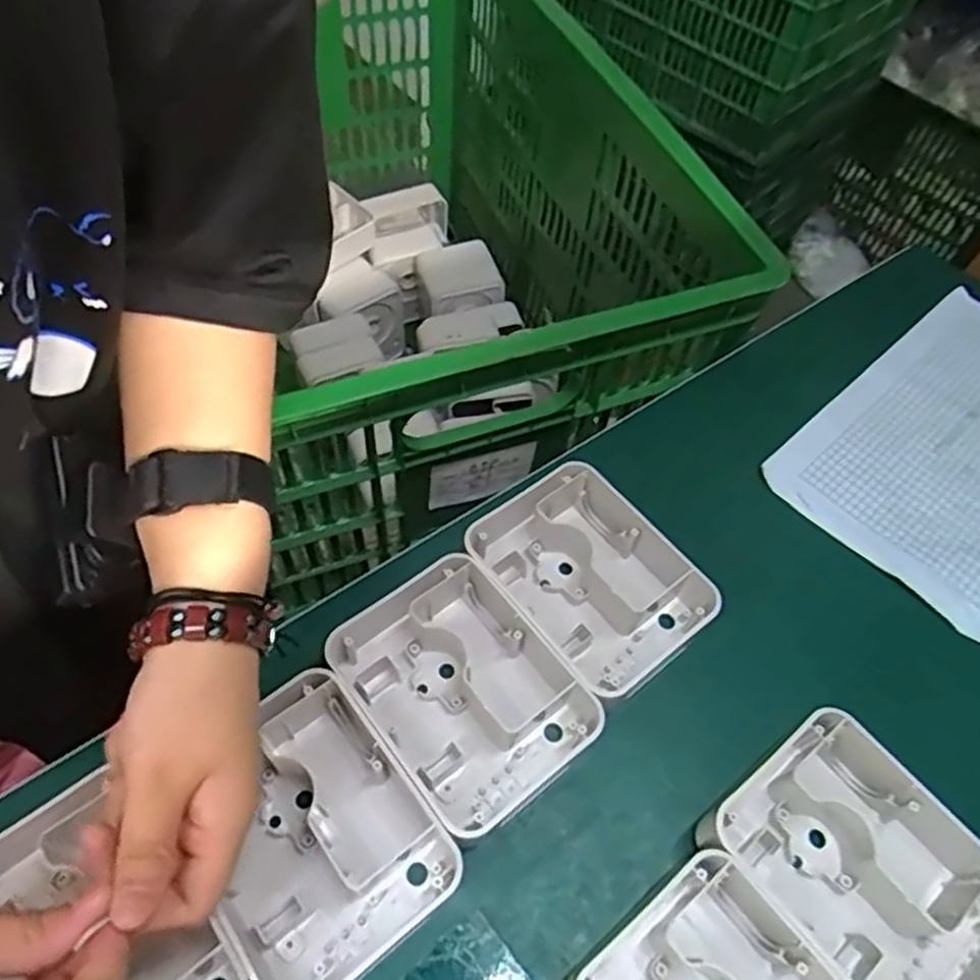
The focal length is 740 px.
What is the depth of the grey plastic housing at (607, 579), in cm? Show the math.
Opposite edges: (523, 491), (669, 658)
Actual span ≈ 13.1 cm
Span in the image = √((669 - 523)² + (658 - 491)²) = 222 px
Depth = focal length × actual span / span in the image = 740 × 13.1 / 222 = 43.7 cm
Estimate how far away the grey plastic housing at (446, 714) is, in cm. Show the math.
Opposite edges: (394, 590), (538, 790)
Actual span ≈ 13.5 cm
Span in the image = √((538 - 394)² + (790 - 590)²) = 246 px
Depth = focal length × actual span / span in the image = 740 × 13.5 / 246 = 40.6 cm
